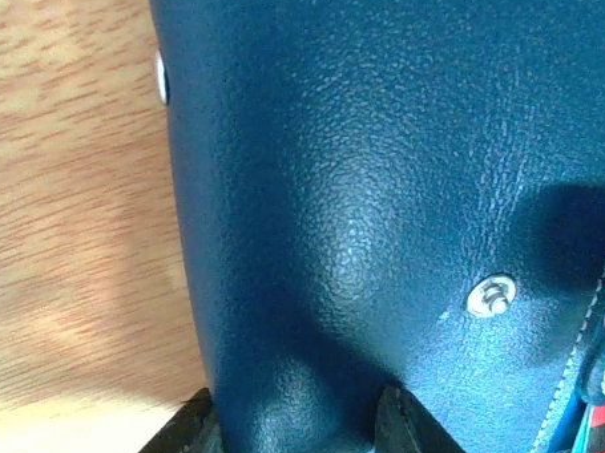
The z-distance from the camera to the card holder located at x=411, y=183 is 7 cm.
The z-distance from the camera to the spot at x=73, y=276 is 8 cm.
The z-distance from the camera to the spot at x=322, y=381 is 8 cm.
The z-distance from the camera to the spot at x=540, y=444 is 11 cm.
